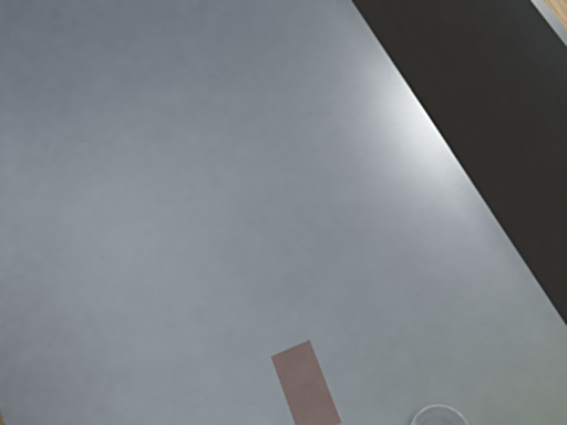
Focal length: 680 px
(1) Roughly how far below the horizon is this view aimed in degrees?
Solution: 68
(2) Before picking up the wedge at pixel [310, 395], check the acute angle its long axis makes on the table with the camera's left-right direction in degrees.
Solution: 70
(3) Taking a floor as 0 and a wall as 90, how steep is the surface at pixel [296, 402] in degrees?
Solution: 19
